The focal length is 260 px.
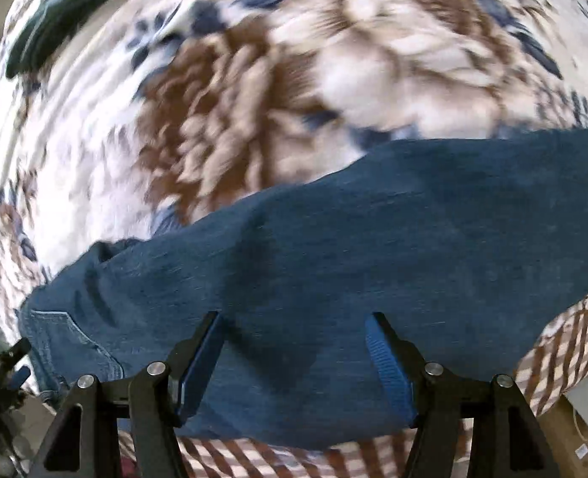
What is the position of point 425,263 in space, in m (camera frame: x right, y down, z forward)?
(0.057, 0.010, 0.102)

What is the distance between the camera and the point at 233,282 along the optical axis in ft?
0.37

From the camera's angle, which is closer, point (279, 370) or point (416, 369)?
point (416, 369)

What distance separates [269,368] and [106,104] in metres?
0.28

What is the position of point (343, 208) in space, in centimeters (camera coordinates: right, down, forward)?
(2.1, -1.3, 11.0)

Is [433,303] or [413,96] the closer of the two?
[433,303]

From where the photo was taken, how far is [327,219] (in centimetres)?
11.1

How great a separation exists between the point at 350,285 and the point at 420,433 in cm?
6.9

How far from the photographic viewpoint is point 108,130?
0.643 feet

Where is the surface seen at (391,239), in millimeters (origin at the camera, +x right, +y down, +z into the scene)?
(41, 0, 105)

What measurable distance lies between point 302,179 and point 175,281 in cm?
10.8

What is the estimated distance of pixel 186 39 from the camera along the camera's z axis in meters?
0.17

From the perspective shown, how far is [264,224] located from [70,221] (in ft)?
0.90

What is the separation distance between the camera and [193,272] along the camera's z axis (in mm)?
115

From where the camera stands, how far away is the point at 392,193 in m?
0.11

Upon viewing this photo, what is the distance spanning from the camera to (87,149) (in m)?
0.20

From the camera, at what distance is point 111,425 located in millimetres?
50

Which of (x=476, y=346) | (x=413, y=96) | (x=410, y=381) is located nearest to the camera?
(x=410, y=381)

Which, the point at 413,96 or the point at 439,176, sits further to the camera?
the point at 413,96

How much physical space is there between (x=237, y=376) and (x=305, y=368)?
0.03m

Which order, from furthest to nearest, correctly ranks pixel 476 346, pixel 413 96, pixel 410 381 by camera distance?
pixel 413 96, pixel 476 346, pixel 410 381

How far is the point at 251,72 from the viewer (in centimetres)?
17.0

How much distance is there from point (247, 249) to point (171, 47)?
21.3 centimetres
